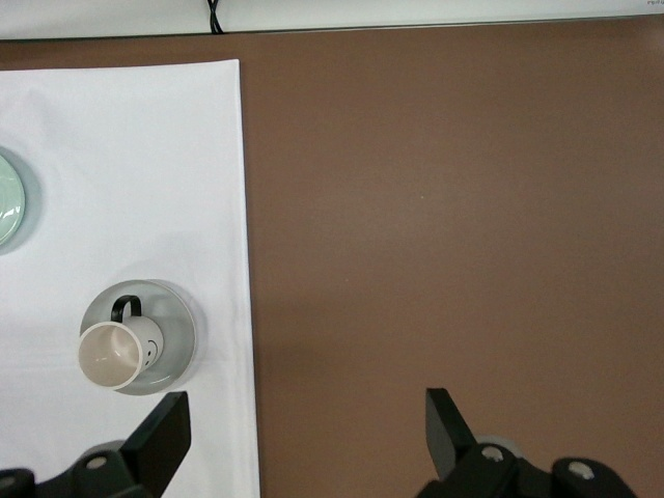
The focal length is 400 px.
<question>Tell me the distance from the viewpoint to pixel (x=526, y=176). Give it in mm.</question>
<answer>Its depth is about 645 millimetres.</answer>
<question>Quick one: depth of the mug at (x=111, y=357) in mm?</question>
<answer>Maybe 641 millimetres.</answer>
<question>how far away is pixel (x=481, y=411) from the camera in this shot
Give it in mm.</question>
<answer>Pixel (x=481, y=411) sits about 644 millimetres away.</answer>
<question>Quick one: depth of pixel (x=478, y=90) in mm?</question>
<answer>Estimated at 646 millimetres.</answer>
<question>distance the mug at (x=111, y=357) and pixel (x=494, y=279)
Give it in mm.</question>
<answer>Straight line: 629 millimetres.</answer>
